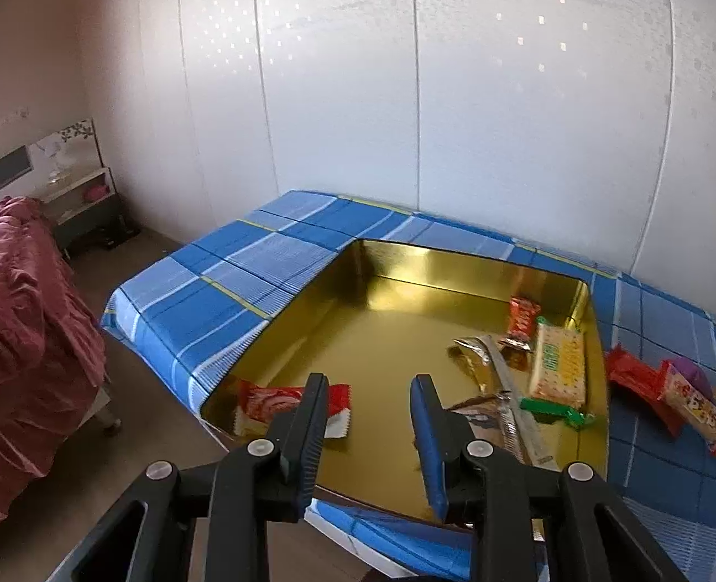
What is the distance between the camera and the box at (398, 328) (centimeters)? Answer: 35 cm
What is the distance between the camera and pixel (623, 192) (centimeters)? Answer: 36 cm
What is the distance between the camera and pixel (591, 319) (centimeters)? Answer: 26 cm
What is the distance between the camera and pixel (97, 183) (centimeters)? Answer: 175 cm
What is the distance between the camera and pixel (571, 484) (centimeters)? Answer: 6 cm
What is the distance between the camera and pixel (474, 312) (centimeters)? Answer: 36 cm
